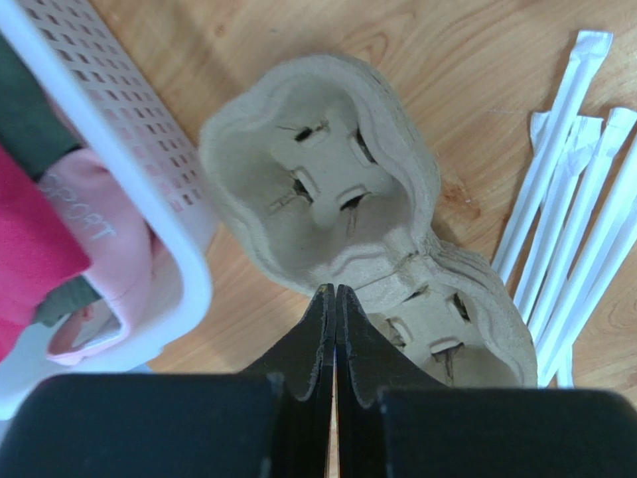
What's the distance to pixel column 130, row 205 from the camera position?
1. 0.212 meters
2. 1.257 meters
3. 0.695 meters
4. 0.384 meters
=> 1
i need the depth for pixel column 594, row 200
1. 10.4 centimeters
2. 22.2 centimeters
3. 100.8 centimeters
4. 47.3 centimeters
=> 2
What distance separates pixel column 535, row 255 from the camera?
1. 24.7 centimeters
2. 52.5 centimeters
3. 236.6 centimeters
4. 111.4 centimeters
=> 1
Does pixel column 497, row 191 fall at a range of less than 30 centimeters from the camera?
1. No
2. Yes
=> 2
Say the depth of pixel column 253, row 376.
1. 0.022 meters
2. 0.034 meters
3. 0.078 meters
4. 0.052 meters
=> 2
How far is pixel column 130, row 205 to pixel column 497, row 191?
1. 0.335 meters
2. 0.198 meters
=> 2
